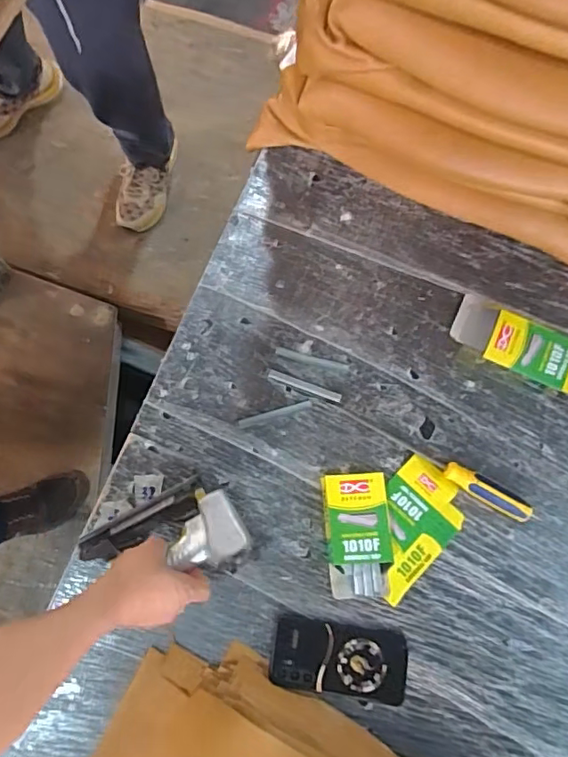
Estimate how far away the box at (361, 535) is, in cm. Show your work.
Edge pixels: (352, 473), (364, 599)
Actual size: about 15.8 cm
Size in pixels = sqrt((364 - 352)^2 + (599 - 473)^2) = 127 px
Focal length: about 540 px
Distance from the camera = focal length * actual size / size in pixels = 540 * 15.8 / 127 = 67.2 cm
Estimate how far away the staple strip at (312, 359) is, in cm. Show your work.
Edge pixels: (274, 351), (350, 369)
Actual size: about 10.6 cm
Size in pixels = sqrt((350 - 274)^2 + (369 - 351)^2) = 78 px
Distance from the camera = focal length * actual size / size in pixels = 540 * 10.6 / 78 = 73.4 cm
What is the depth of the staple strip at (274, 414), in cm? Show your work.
Edge pixels: (237, 426), (312, 403)
Actual size: about 10.6 cm
Size in pixels = sqrt((312 - 237)^2 + (426 - 403)^2) = 78 px
Distance from the camera = focal length * actual size / size in pixels = 540 * 10.6 / 78 = 73.4 cm
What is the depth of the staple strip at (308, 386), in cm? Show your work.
Edge pixels: (266, 373), (341, 401)
Actual size: about 10.9 cm
Size in pixels = sqrt((341 - 266)^2 + (401 - 373)^2) = 80 px
Distance from the camera = focal length * actual size / size in pixels = 540 * 10.9 / 80 = 73.6 cm
